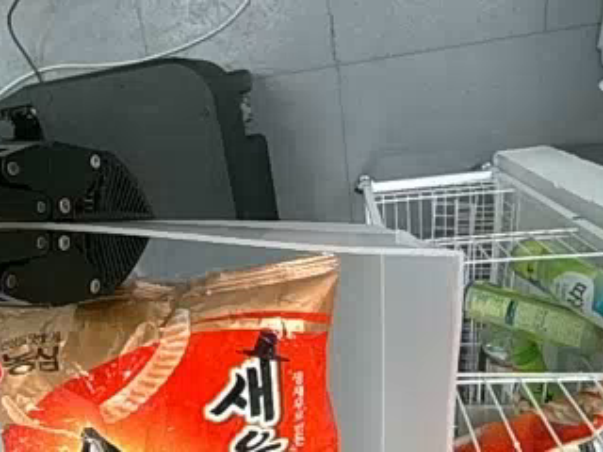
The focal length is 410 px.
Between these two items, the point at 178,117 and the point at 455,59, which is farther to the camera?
the point at 455,59

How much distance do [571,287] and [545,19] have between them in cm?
59.5

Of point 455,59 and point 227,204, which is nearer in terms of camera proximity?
point 227,204

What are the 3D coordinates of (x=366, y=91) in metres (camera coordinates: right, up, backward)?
(0.137, 0.288, -0.880)

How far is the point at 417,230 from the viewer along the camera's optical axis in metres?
0.956

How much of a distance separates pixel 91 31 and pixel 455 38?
78.3cm

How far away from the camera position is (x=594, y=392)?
29.0 cm

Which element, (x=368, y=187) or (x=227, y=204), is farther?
(x=368, y=187)

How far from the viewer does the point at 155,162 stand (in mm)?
635

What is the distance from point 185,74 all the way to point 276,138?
0.366 m

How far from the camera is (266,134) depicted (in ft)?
3.046

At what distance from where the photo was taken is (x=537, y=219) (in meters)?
0.652

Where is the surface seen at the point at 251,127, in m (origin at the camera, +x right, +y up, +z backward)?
(-0.115, 0.226, -0.926)

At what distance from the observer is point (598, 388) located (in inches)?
11.36

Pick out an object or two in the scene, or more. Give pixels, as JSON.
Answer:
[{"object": "white bin", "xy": [415, 347]}]

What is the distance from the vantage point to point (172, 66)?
578 millimetres

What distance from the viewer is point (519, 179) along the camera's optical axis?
773 millimetres

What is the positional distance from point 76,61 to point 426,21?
775 mm
